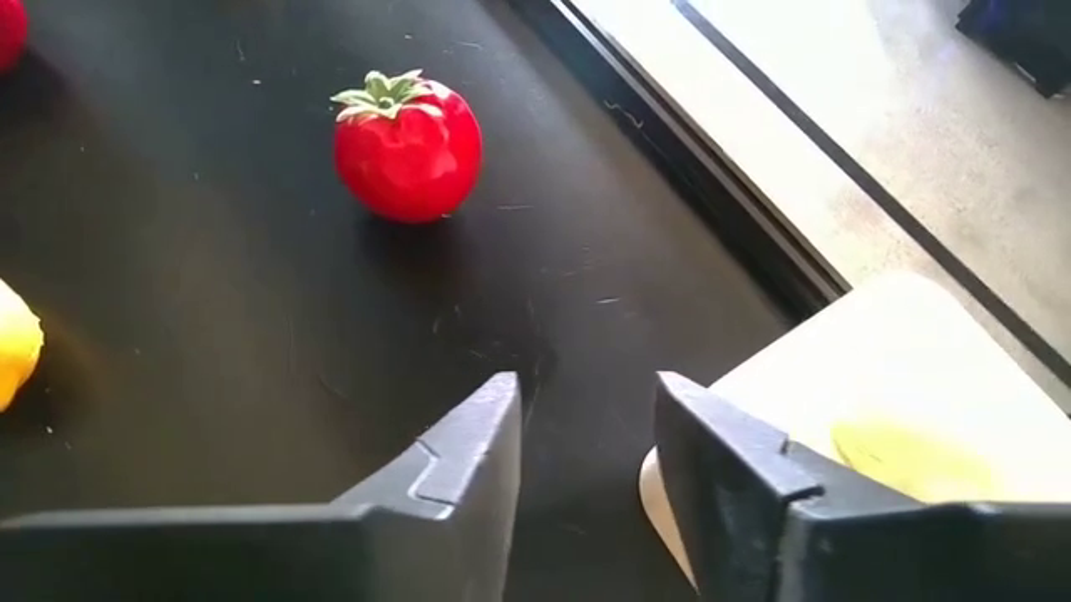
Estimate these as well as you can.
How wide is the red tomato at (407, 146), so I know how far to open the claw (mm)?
About 65 millimeters, judging by the image.
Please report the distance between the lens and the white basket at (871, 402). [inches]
Roughly 10.3 inches.
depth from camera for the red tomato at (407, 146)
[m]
Roughly 0.236 meters from the viewpoint.
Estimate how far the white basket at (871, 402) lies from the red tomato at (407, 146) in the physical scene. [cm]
That's roughly 24.7 centimeters.
